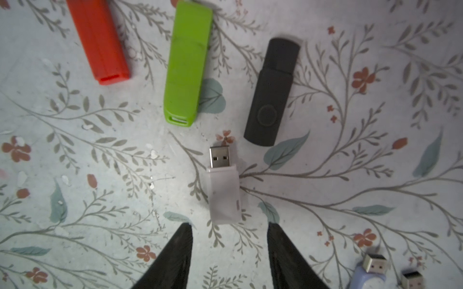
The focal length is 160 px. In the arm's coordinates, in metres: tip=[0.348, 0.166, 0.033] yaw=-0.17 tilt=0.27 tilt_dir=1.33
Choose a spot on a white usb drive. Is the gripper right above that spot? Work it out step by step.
White usb drive: at (222, 184)
Where the gripper would land: (230, 220)
Gap right in the image: about -0.005 m
Gap up in the image: about 0.024 m
Image right, in the arm's axes = (cos(yaw), sin(yaw)) = (cos(-0.17), sin(-0.17)) = (0.986, -0.169)
Image up, in the arm's axes = (-sin(yaw), cos(yaw)) = (0.169, 0.986)
Move = gap right * image right + gap up * image up = -0.005 * (0.986, -0.169) + 0.024 * (0.169, 0.986) = (-0.001, 0.025) m
Target = tip + move = (0.348, 0.166) + (-0.001, 0.025) = (0.347, 0.191) m
Distance to move = sqrt((-0.001)^2 + 0.025^2) = 0.025 m
Lined up (within 0.02 m)? 0.025 >= 0.02, so no
